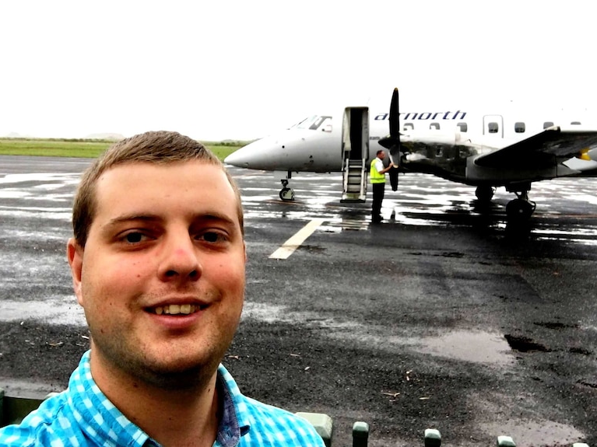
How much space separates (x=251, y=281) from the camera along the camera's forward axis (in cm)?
839

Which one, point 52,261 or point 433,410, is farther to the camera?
point 52,261

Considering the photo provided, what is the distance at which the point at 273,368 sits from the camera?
521cm

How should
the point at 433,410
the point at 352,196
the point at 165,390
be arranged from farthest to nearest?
the point at 352,196, the point at 433,410, the point at 165,390

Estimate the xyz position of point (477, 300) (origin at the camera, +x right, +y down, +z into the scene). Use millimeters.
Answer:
(2465, 1061, 7575)

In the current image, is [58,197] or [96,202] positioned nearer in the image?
[96,202]

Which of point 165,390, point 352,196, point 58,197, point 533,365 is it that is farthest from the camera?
point 58,197

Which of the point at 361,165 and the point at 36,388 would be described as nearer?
the point at 36,388

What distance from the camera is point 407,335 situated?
6188 millimetres

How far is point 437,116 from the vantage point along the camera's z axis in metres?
16.5

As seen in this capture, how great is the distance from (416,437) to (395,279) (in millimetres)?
4717

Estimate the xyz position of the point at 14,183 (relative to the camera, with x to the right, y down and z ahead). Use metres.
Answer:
(-11.78, -1.65, 22.69)

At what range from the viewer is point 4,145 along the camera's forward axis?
77236 mm

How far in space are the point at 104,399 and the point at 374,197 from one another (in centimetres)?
1446

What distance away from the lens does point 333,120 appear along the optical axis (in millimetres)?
16882

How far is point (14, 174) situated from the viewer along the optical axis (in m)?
27.6

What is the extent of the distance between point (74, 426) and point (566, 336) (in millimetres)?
6208

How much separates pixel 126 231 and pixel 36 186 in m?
22.7

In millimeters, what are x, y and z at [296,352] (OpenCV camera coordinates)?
(-24, 1327, 5637)

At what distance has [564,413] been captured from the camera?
4.44 meters

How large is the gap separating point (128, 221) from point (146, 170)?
139 millimetres

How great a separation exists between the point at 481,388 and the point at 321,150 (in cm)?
1268

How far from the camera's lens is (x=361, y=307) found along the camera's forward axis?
721cm
